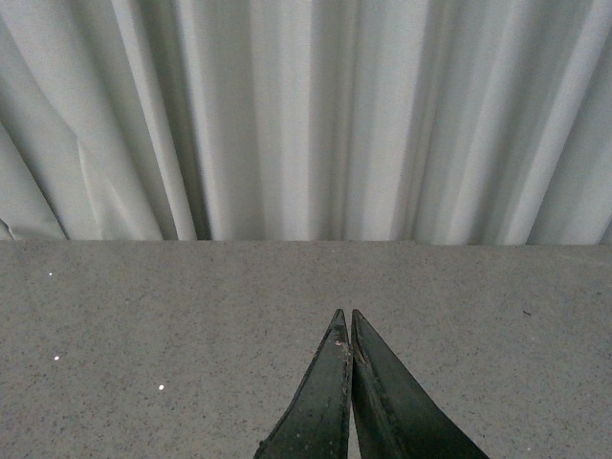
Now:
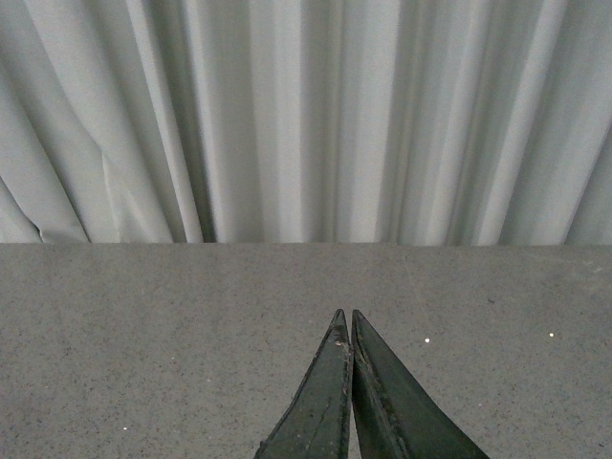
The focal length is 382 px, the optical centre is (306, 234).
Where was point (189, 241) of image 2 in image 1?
[181, 238]
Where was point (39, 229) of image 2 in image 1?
[8, 226]
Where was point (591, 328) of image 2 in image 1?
out of view
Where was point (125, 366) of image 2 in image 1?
[104, 397]
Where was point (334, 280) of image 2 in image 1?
[346, 287]
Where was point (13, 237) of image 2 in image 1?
out of view
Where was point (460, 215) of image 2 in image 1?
[485, 211]
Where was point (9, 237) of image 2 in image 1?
out of view
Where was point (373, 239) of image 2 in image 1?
[388, 237]
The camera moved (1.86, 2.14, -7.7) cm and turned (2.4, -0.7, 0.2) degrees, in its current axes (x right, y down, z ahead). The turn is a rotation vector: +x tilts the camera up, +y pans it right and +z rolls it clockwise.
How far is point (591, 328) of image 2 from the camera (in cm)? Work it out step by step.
Match in image 1: out of view, so can't triangulate
Depth ≈ 49.4 cm
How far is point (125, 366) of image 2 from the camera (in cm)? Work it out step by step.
Match in image 1: (104, 397)
Lens distortion: small
Without the rotation = (104, 397) rotated by (-2.4, 0.7, -0.2) degrees = (107, 416)
Parallax in y = 416 - 366 = 50 px
Pixels from centre = 416 - 234 = 182 px
Depth = (focal length * move down - pixels from centre * move ahead) / parallax = (382 * 2.14 - 182 * (-7.7)) / 50 = (817.48 - (-1401.4)) / 50 = 2218.88 / 50 = 44.4 cm
